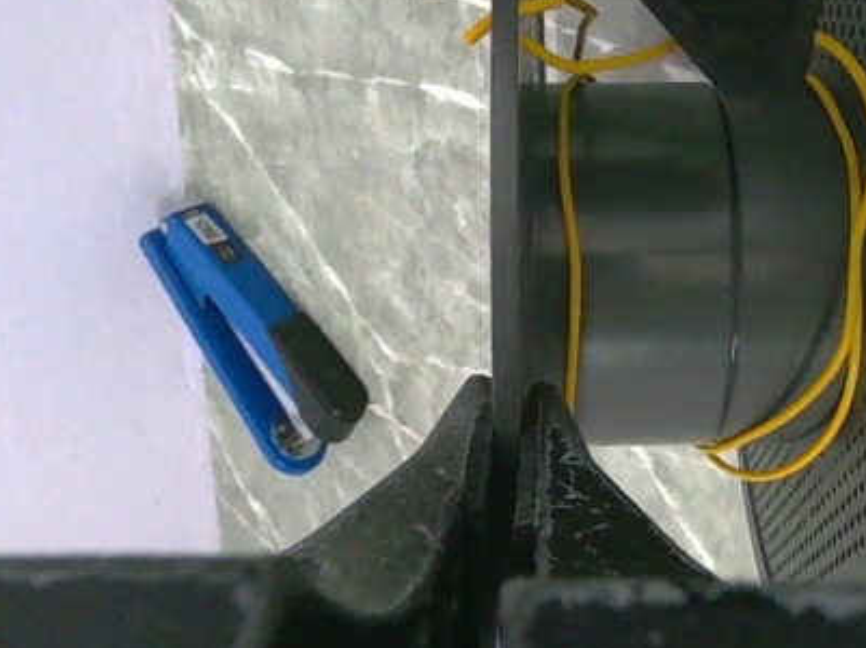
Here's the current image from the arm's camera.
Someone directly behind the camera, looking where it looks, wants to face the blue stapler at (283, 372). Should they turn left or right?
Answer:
left
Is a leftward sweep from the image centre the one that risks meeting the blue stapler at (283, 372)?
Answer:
yes
